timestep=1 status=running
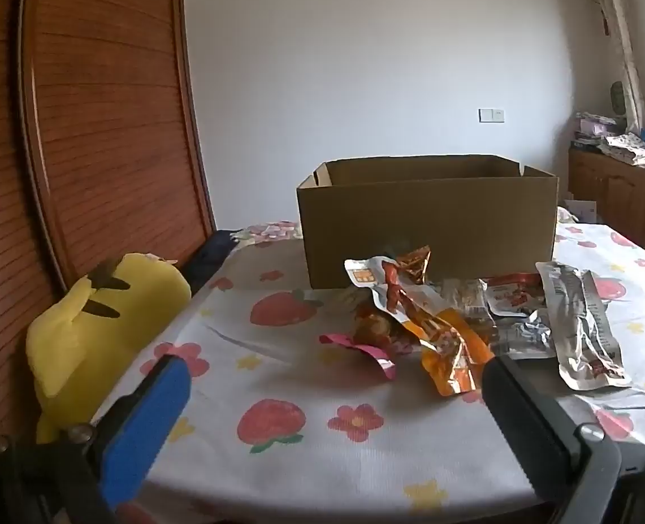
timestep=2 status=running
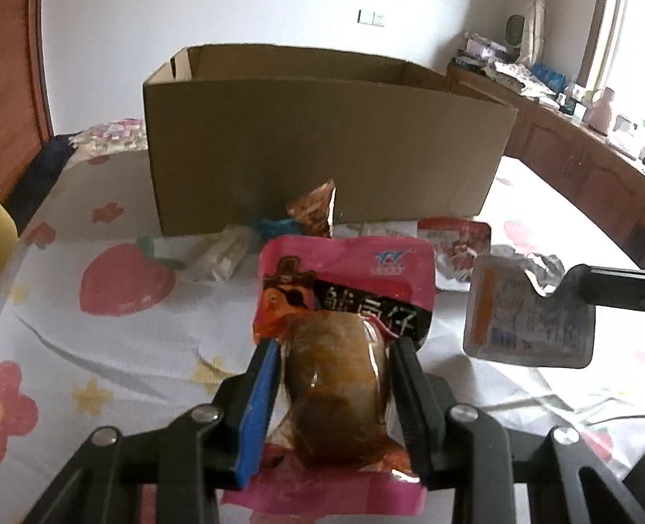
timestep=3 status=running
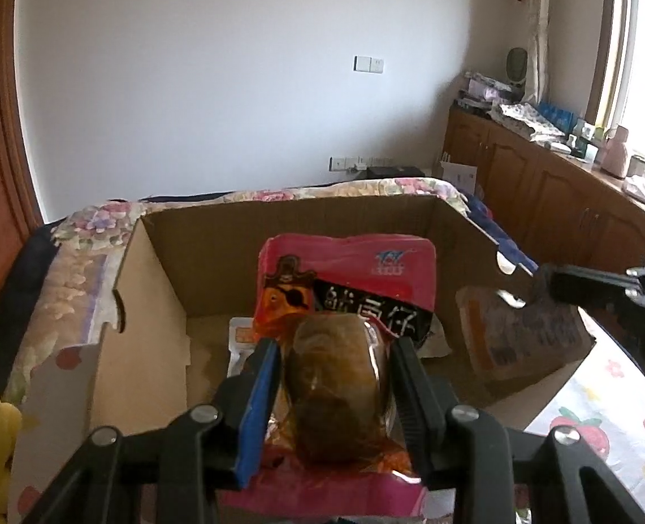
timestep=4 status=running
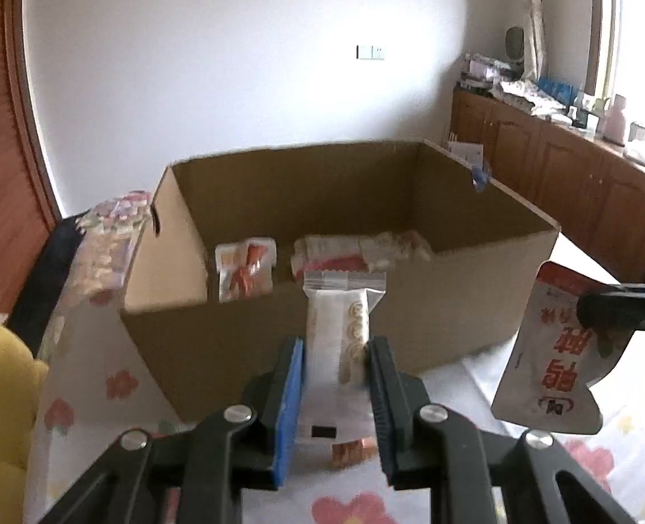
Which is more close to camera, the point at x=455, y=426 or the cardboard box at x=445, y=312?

the point at x=455, y=426

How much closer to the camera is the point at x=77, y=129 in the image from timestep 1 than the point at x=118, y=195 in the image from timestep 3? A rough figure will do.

110 cm

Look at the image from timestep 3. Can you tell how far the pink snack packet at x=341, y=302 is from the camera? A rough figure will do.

roughly 13 cm

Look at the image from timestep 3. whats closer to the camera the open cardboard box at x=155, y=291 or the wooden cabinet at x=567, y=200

the open cardboard box

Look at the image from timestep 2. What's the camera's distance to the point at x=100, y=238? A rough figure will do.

roughly 25 cm

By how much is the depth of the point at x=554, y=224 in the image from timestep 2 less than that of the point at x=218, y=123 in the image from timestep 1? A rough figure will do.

171 cm

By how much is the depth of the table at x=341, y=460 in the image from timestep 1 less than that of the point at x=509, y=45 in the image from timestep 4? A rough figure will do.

153 cm

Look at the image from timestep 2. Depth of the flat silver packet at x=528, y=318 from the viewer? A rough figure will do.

roughly 16 cm

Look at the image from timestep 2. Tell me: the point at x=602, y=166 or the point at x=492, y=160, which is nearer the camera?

the point at x=492, y=160

